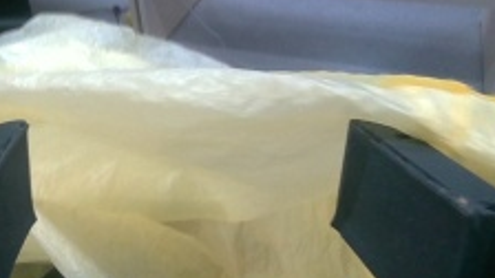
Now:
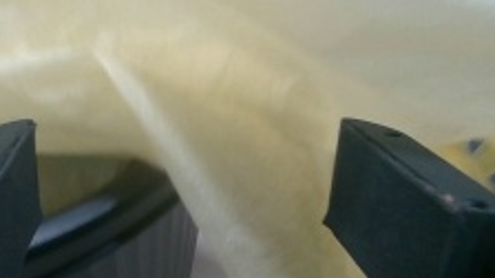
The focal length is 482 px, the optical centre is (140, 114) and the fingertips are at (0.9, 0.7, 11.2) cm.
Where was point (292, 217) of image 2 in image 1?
out of view
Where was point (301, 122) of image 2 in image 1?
[190, 207]
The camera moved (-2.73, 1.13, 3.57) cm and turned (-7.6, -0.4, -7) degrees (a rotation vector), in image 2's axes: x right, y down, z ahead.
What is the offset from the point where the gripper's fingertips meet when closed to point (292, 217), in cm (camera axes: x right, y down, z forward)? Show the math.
Same point in image 1: out of view, so can't triangulate
Estimated depth ≈ 13.1 cm
Right of the camera = (x - centre x) × depth / focal length = (292 - 140) × 13.1 / 482 = 4.1 cm
Down from the camera = (y - centre y) × depth / focal length = (217 - 114) × 13.1 / 482 = 2.8 cm
Offset = (right, down, depth) - fingertips = (4.1, 2.8, 13.1) - (0.9, 0.7, 11.2) = (3.2, 2.1, 1.9) cm
Between the fingers? no
